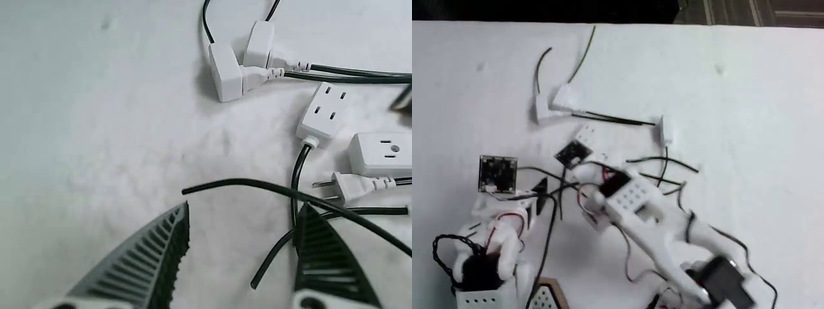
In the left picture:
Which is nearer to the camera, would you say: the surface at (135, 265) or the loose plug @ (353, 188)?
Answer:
The surface at (135, 265)
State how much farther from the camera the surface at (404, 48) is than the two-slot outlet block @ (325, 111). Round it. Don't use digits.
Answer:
Five centimetres
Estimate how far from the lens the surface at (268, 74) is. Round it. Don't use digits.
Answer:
Twenty-five centimetres
